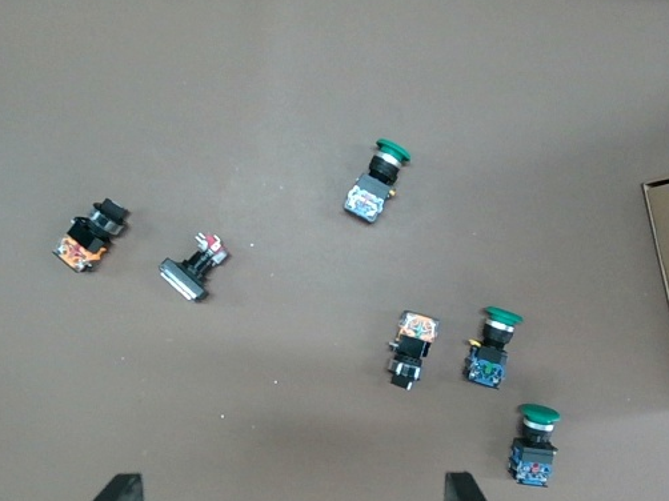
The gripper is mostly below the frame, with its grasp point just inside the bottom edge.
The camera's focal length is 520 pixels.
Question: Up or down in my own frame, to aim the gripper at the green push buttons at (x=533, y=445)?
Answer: down

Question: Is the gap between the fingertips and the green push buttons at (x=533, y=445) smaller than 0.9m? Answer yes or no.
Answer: yes

